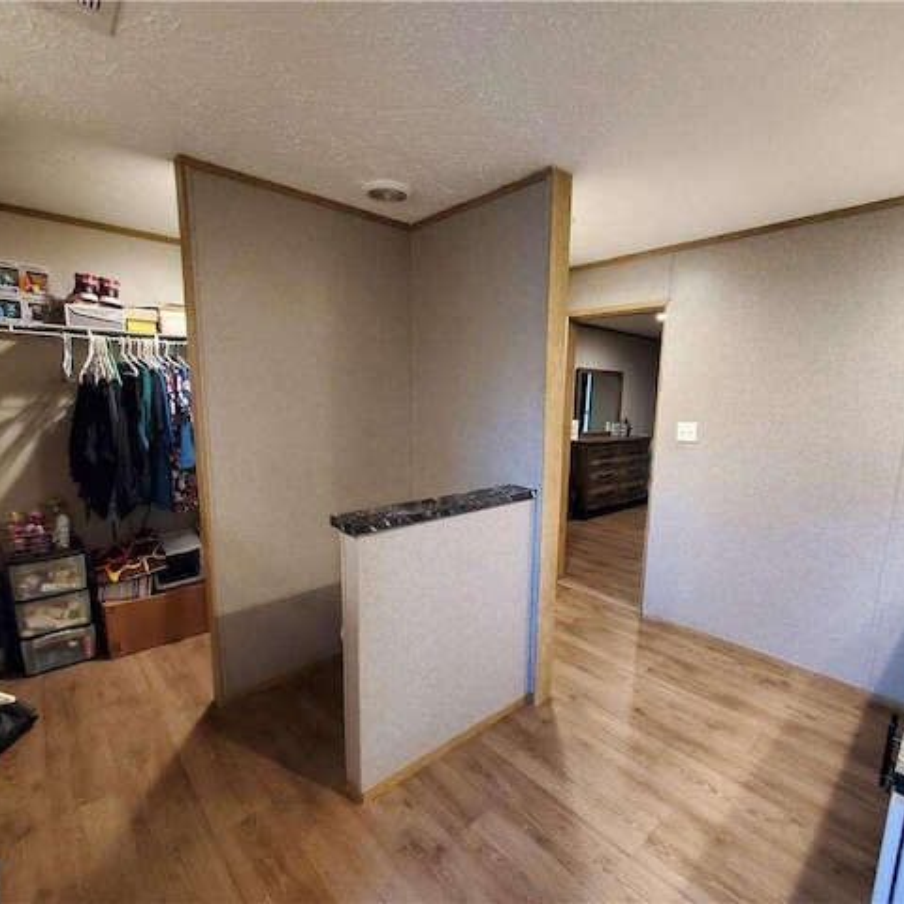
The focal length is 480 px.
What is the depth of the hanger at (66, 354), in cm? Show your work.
Endpoints: (67, 334), (67, 381)
True span ≈ 25.1 cm
Span in pixels = 381 − 334 = 47 px
Depth = focal length × true span / span in pixels = 480 × 25.1 / 47 = 256.3 cm
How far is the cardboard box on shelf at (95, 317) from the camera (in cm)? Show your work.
Endpoints: (64, 314), (125, 321)
True span ≈ 32.6 cm
Span in pixels = √((125 − 64)² + (321 − 314)²) = 61 px
Depth = focal length × true span / span in pixels = 480 × 32.6 / 61 = 256.5 cm
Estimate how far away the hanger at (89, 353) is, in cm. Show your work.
Endpoints: (85, 332), (91, 376)
True span ≈ 23.4 cm
Span in pixels = √((91 − 85)² + (376 − 332)²) = 44 px
Depth = focal length × true span / span in pixels = 480 × 23.4 / 44 = 255.3 cm
